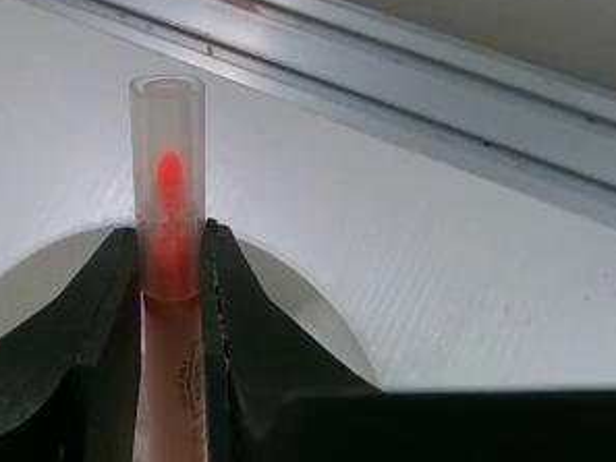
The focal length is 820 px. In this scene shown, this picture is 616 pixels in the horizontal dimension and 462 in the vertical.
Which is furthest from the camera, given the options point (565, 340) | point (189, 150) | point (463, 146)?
point (463, 146)

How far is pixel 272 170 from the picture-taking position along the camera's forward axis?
361 mm

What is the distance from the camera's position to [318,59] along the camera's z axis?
0.40 metres

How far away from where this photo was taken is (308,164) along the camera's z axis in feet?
1.19

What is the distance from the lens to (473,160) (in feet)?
1.25

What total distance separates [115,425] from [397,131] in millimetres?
301

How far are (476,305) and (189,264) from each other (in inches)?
8.53

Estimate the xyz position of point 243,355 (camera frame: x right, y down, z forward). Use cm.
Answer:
(-0.7, 1.3, 8.9)

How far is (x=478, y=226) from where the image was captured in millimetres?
354

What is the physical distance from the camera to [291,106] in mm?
369

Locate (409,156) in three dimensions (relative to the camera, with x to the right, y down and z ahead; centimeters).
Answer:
(4.3, -3.3, 36.2)

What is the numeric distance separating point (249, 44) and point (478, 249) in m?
0.15

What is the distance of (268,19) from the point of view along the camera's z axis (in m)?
0.40

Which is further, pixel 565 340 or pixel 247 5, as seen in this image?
pixel 247 5

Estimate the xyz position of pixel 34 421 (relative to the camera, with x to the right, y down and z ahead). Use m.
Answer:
(-0.022, 0.015, 0.064)

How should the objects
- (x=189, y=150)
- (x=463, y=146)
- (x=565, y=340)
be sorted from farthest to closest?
(x=463, y=146) > (x=565, y=340) > (x=189, y=150)

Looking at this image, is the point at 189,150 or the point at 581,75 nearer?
the point at 189,150

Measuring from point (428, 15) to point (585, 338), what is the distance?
166 millimetres

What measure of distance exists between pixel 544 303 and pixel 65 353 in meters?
0.28

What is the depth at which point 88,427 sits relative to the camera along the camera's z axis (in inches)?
3.05

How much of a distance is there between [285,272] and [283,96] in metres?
0.16

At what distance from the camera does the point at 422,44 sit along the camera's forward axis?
395 millimetres

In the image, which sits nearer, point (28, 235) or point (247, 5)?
point (28, 235)
